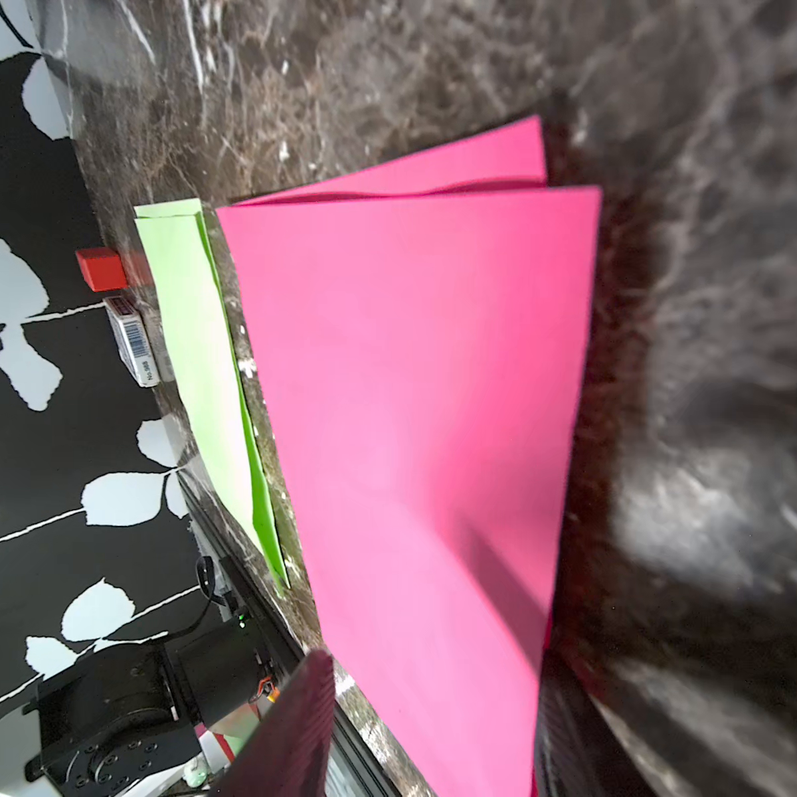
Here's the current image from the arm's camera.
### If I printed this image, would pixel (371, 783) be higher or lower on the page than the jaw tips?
In the image, pixel (371, 783) appears lower than the jaw tips.

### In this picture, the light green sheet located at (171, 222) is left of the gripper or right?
Relative to the end effector, the light green sheet located at (171, 222) falls on the left.

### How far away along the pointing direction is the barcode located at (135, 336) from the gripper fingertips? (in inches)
In the pointing direction, the distance still to close between the jaws and the barcode located at (135, 336) is 13 in.

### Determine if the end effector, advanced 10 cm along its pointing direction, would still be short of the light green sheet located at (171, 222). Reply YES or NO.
YES.

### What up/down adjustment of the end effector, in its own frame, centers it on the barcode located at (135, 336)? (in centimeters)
The up/down offset of the barcode located at (135, 336) from the tool axis, in the gripper frame, is 4 cm down.

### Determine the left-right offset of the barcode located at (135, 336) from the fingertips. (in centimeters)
Seen from the wrist camera, the barcode located at (135, 336) is offset from the fingertips by 28 cm left.

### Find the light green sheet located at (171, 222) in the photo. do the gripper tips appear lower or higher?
The gripper tips are lower in the photo.

